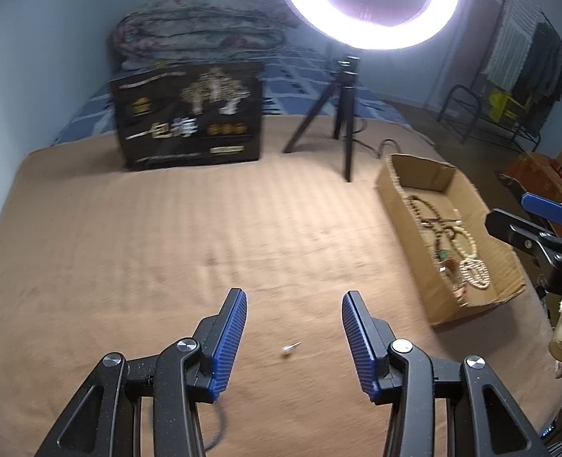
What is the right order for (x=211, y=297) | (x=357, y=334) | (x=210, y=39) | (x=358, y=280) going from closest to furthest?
(x=357, y=334) → (x=211, y=297) → (x=358, y=280) → (x=210, y=39)

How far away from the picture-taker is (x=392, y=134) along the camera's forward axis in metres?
0.569

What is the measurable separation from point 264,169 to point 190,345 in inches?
13.97

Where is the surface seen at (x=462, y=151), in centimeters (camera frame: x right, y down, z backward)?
(123.0, -53.0, -139.2)

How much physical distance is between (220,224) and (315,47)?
5.076 feet

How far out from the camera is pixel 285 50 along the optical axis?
1.117 metres

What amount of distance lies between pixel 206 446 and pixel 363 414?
0.150 metres

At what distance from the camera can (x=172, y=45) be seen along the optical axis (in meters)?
0.761

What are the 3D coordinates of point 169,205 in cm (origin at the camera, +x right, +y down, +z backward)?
(-15.3, -3.1, -33.2)

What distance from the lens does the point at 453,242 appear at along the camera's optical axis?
0.340 m

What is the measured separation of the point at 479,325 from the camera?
0.259 m

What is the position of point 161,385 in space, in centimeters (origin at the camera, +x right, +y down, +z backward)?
(-3.4, 4.4, -5.7)

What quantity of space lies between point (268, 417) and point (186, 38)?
44.66 inches

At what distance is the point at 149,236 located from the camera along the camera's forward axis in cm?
29.5

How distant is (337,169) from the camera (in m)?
0.435

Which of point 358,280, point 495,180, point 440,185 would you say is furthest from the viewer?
point 495,180

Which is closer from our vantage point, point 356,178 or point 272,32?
point 356,178

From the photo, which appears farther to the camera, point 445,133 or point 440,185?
point 445,133

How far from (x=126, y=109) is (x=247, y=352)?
0.363 meters

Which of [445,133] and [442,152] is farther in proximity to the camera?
[445,133]

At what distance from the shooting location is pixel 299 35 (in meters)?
1.257

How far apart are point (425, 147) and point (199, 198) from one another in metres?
0.553

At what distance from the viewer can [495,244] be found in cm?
30.4
